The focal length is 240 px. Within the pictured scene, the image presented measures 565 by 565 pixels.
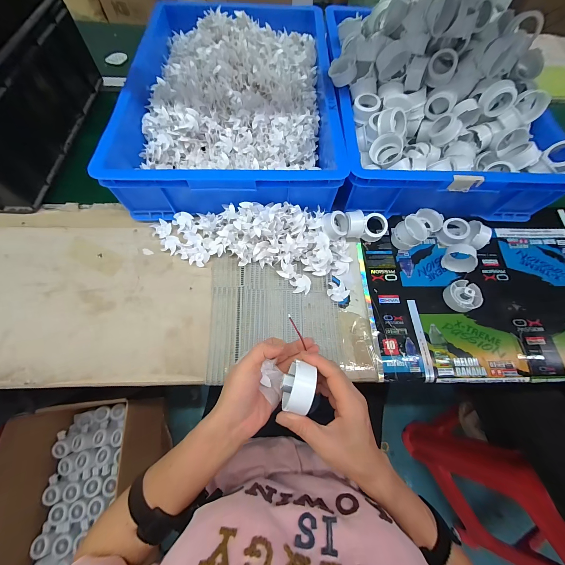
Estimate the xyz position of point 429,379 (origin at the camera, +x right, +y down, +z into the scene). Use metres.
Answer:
(0.235, 0.155, 0.390)

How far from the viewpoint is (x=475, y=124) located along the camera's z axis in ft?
1.639

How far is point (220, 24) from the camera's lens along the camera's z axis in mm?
549

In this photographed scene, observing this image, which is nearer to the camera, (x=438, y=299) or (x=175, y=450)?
(x=175, y=450)

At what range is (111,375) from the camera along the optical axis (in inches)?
14.61

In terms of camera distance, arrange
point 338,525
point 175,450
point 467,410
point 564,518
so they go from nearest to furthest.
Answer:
1. point 338,525
2. point 175,450
3. point 564,518
4. point 467,410

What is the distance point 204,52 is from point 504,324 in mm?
805

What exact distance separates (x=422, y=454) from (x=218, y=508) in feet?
3.192

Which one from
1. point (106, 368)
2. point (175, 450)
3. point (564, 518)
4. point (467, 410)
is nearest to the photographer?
point (175, 450)

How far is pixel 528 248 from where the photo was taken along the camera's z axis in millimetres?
491

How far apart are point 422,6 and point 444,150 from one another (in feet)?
0.766

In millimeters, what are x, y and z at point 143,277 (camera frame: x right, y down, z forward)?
(-254, -9, 445)

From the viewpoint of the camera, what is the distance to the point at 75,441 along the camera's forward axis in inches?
32.81

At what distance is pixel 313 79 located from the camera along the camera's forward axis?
551 millimetres

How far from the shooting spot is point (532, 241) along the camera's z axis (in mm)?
501

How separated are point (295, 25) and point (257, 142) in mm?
373

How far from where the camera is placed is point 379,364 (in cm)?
39.4

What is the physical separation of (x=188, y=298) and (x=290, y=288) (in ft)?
0.600

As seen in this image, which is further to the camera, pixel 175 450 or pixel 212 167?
pixel 212 167

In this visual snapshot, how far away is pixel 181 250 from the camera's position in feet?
1.516

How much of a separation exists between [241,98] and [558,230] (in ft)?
2.393

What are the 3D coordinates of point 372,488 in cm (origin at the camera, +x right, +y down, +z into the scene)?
(8.8, 20.3, 24.1)
